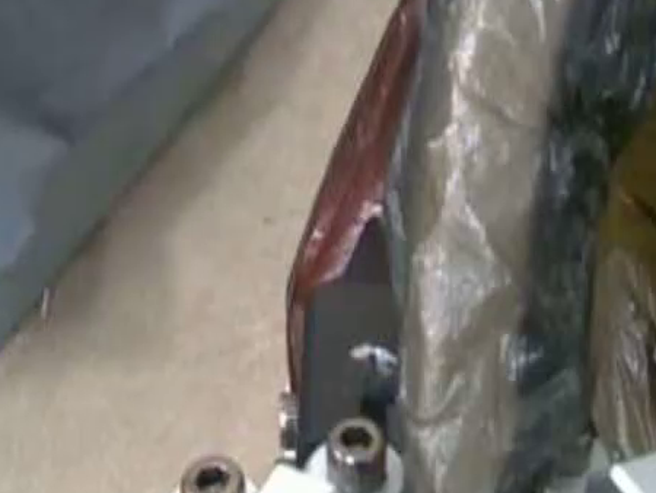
Which one is closer to the lens, the spot at pixel [61, 194] or the spot at pixel [54, 0], in this image? Answer: The spot at pixel [54, 0].
At what distance from the camera does the spot at pixel [32, 372] appear (millimeters)? Answer: Around 596 mm.
Please report the distance between the lens and the spot at pixel [51, 308]. Use millimeters. Answer: Around 635 mm.
